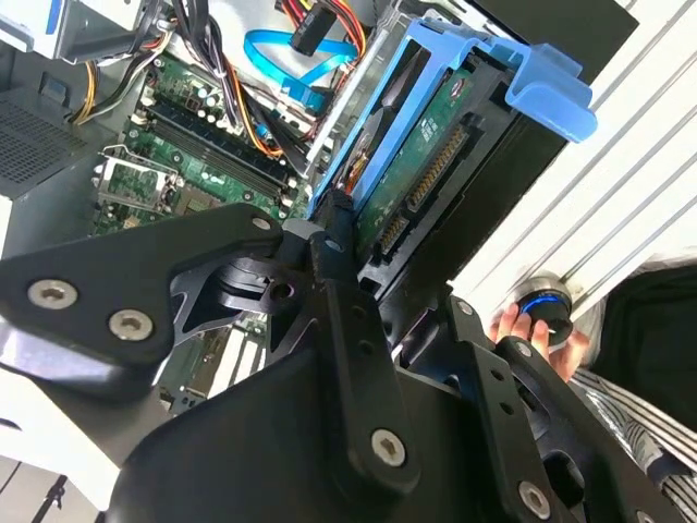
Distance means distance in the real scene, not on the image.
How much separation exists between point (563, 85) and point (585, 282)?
1.523 feet

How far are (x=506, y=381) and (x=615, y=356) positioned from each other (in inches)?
31.47

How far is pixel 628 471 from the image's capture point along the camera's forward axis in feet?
0.284

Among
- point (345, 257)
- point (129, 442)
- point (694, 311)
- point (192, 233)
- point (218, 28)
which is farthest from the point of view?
point (694, 311)

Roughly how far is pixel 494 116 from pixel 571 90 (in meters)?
0.017

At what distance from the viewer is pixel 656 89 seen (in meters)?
0.386

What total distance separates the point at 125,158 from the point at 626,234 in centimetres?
51.6

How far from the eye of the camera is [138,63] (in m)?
0.364

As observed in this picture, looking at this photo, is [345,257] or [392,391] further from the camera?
[345,257]

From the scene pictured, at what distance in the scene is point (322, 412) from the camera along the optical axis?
0.071 m

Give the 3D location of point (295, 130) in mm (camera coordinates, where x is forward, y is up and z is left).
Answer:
(347, 104, 41)

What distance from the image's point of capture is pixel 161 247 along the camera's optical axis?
85 millimetres

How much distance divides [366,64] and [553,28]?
0.097 meters

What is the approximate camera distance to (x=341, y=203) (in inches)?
6.03

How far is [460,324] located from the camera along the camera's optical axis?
0.115 m

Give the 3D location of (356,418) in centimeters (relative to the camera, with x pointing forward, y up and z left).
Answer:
(6.5, -2.4, -0.2)

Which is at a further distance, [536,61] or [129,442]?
[536,61]

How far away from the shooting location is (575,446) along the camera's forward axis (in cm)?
9.3

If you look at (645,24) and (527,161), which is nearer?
(527,161)

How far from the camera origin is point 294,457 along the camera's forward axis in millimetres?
63

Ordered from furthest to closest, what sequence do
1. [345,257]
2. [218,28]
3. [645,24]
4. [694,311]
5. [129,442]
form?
[694,311], [645,24], [218,28], [345,257], [129,442]

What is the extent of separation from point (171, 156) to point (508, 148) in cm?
37.3

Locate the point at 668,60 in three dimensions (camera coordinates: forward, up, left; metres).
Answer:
(0.373, 0.174, -0.281)
